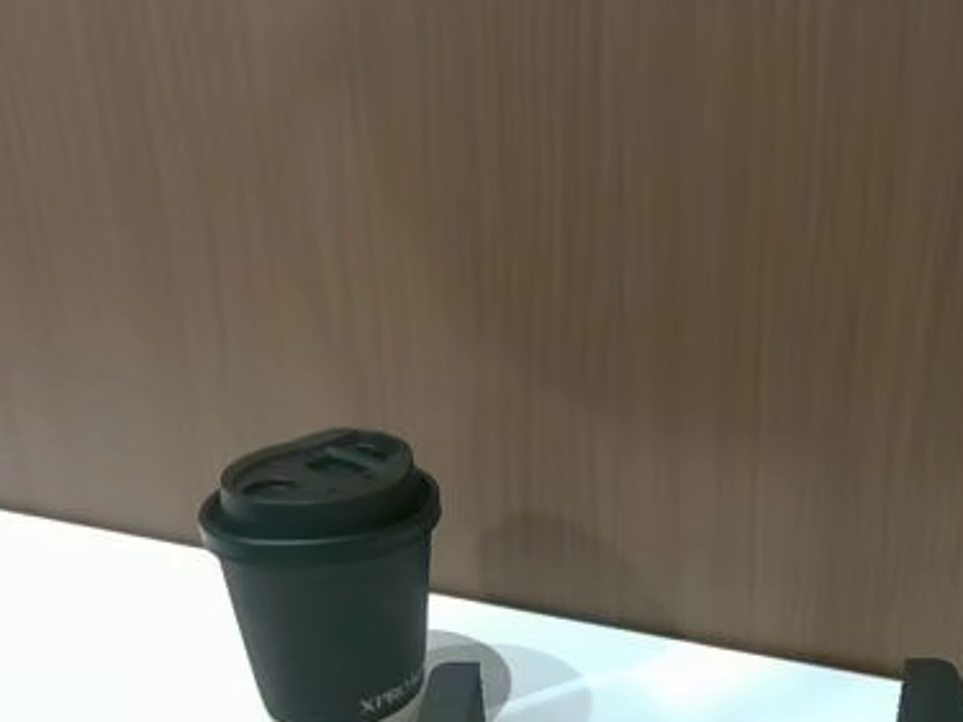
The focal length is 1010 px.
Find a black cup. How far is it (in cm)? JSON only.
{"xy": [319, 522], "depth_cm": 35.0}
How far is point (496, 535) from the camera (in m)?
0.490
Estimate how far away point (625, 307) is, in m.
0.423
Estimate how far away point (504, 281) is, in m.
0.438
